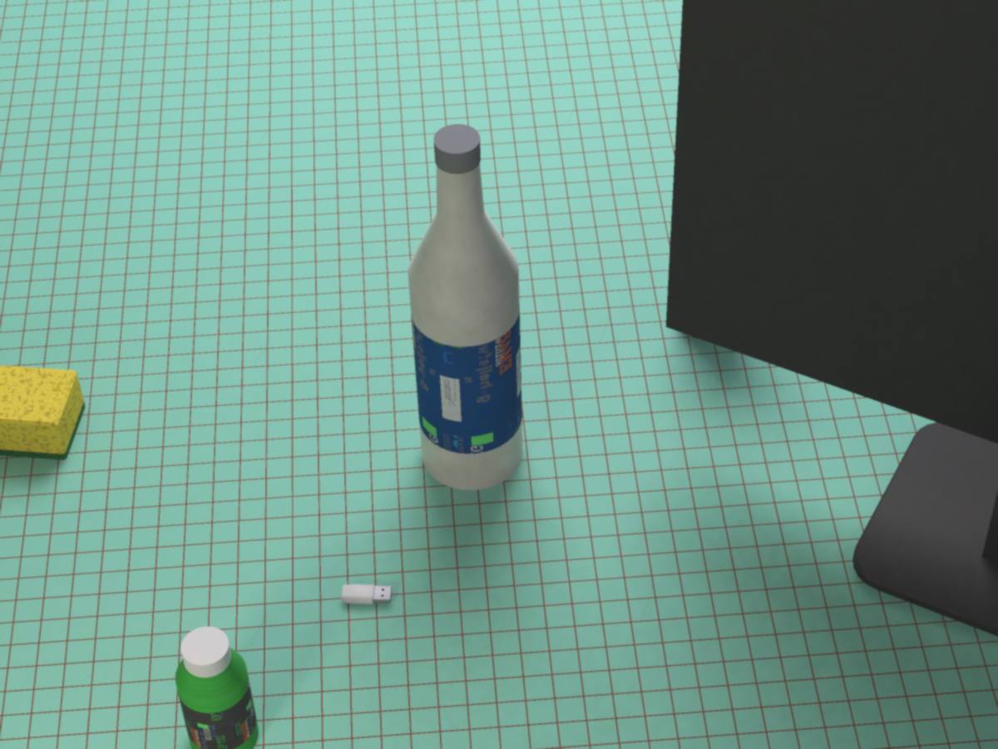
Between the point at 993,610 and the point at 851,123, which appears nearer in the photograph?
the point at 851,123

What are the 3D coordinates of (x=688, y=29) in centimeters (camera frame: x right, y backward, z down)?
(11.9, -125.2, -21.7)

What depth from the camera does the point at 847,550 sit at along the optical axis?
1421mm

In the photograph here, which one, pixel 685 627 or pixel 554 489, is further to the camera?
pixel 554 489

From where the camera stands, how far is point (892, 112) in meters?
1.217

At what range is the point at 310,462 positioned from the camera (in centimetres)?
149.1

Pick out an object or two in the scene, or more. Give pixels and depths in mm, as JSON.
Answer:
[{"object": "bottle", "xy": [215, 692], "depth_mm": 1257}]

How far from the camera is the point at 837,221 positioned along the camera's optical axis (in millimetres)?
1297

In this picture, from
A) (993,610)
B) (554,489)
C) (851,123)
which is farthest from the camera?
(554,489)

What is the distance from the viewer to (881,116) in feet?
4.013

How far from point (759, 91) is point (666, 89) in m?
0.542

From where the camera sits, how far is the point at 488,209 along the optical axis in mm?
1686

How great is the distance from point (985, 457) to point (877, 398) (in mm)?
131

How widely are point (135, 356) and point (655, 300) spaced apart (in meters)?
0.417

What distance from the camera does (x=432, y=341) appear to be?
53.84 inches

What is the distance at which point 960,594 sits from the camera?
1.379 metres

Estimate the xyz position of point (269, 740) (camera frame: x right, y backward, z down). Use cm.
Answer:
(-15.2, -132.1, 24.2)

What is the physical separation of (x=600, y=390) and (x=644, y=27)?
1.544 feet
